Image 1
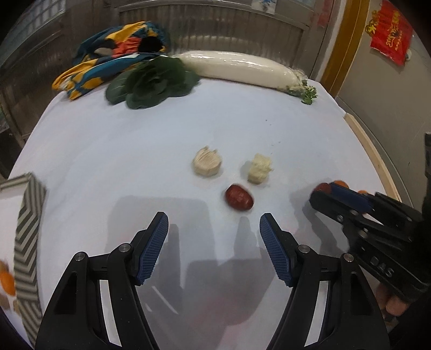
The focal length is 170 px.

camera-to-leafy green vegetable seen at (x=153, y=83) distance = 24.9 centimetres
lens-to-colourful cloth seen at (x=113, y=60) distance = 25.7 centimetres
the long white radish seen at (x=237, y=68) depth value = 29.3 centimetres
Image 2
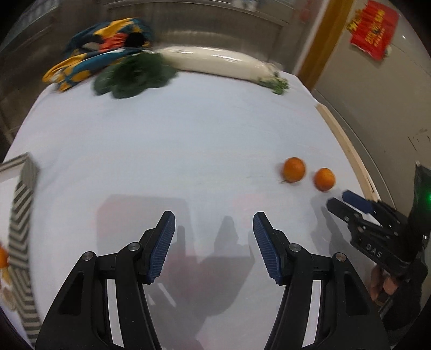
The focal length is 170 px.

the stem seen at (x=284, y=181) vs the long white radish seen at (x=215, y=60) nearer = the stem
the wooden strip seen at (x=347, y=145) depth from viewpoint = 28.3 centimetres
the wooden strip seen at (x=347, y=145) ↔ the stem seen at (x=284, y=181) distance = 23.9 centimetres
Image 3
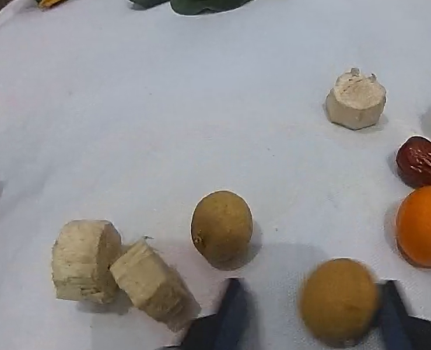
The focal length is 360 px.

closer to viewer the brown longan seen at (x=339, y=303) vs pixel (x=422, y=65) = the brown longan seen at (x=339, y=303)
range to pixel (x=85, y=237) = 12.2 centimetres
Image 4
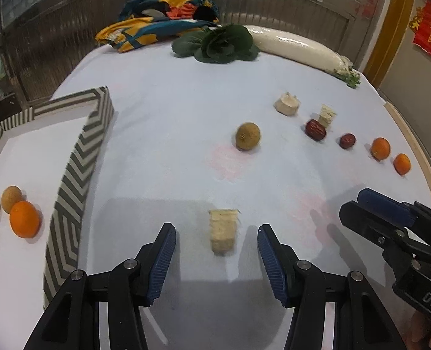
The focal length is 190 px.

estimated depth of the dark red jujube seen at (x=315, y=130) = 19.1 centimetres
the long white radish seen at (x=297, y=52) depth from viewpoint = 34.2 centimetres
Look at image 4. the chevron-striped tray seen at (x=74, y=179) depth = 11.1 centimetres
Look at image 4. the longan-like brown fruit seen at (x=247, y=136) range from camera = 16.2 centimetres
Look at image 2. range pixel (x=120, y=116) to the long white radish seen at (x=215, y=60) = 24.5 centimetres
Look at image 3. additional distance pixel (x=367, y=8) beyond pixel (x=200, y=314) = 12.6 centimetres
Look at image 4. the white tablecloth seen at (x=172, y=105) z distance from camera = 20.8 centimetres
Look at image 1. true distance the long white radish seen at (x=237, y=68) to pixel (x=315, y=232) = 32.5 centimetres
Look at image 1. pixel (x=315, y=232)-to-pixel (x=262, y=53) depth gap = 29.5 centimetres
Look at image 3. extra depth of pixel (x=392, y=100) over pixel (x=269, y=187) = 2.4 centimetres
